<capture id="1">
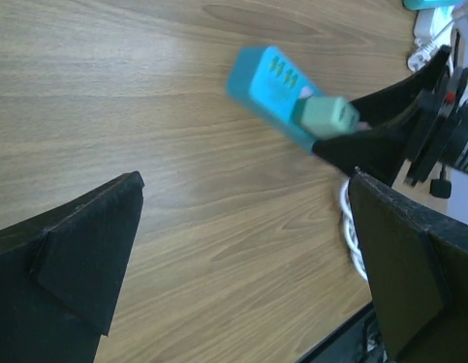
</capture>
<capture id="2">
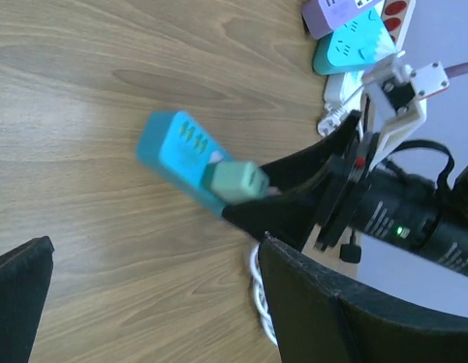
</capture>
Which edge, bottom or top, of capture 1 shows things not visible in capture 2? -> bottom
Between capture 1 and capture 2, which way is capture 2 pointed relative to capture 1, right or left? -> right
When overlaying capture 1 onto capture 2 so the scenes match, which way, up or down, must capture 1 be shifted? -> down
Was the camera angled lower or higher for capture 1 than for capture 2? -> lower
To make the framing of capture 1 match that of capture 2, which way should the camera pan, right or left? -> right
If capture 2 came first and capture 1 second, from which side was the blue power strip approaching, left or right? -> left
